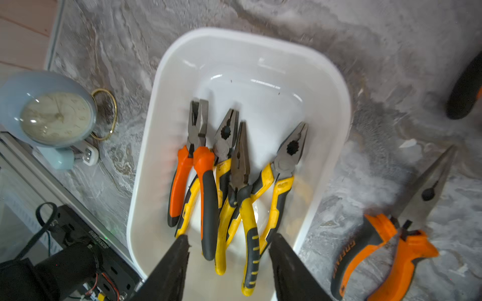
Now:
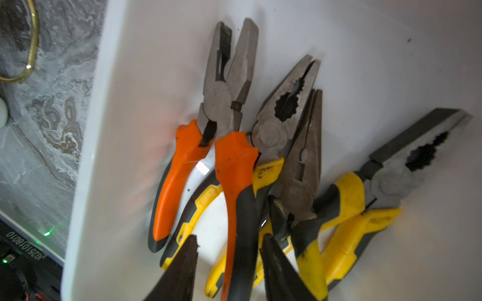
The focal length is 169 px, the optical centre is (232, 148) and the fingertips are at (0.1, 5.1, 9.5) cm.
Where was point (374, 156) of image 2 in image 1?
[277, 151]
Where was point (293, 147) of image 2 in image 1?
[232, 152]
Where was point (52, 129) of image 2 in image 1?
[119, 162]
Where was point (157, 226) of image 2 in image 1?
[171, 207]
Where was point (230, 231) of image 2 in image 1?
[201, 197]
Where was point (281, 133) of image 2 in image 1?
[226, 145]
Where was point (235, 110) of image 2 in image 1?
[201, 137]
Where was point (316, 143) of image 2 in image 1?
[243, 148]
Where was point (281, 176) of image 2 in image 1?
[231, 168]
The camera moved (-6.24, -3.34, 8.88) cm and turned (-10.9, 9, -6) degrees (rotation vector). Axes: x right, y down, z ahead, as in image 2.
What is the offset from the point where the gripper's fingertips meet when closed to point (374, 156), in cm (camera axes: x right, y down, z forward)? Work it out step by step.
In image 1: (277, 151)
Lens distortion: small
Without the rotation = (277, 151) rotated by (10.9, -9, 6) degrees = (251, 122)
Shift in x = 251 − 374 = -123 px
Pixels from centre = 251 − 232 = 19 px
Depth = (focal length × move right − pixels from centre × move ahead) / shift = (169 × (-6.24) − 19 × 8.88) / (-123) = (-1054.56 − 168.72) / (-123) = -1223.28 / (-123) = 9.9 cm
Right of the camera = (x − centre x) × depth / focal length = (374 − 232) × 9.9 / 169 = 8.3 cm
Down from the camera = (y − centre y) × depth / focal length = (156 − 148) × 9.9 / 169 = 0.5 cm
Offset = (right, down, depth) − fingertips = (8.3, 0.5, 9.9) − (0.1, 5.1, 9.5) = (8.2, -4.6, 0.4) cm
Between the fingers? no
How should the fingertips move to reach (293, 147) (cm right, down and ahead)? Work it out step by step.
In image 1: (232, 152)
Lens distortion: small
Without the rotation = (232, 152) rotated by (10.9, -9, 6) degrees = (206, 118)
Shift in x = 206 − 293 = -87 px
Pixels from centre = 206 − 232 = -26 px
Depth = (focal length × move right − pixels from centre × move ahead) / shift = (169 × (-6.24) − (-26) × 8.88) / (-87) = (-1054.56 − (-230.88)) / (-87) = -823.68 / (-87) = 9.5 cm
Right of the camera = (x − centre x) × depth / focal length = (293 − 232) × 9.5 / 169 = 3.4 cm
Down from the camera = (y − centre y) × depth / focal length = (147 − 148) × 9.5 / 169 = -0.1 cm
Offset = (right, down, depth) − fingertips = (3.4, -0.1, 9.5) − (0.1, 5.1, 9.5) = (3.3, -5.2, 0.0) cm
Between the fingers? no
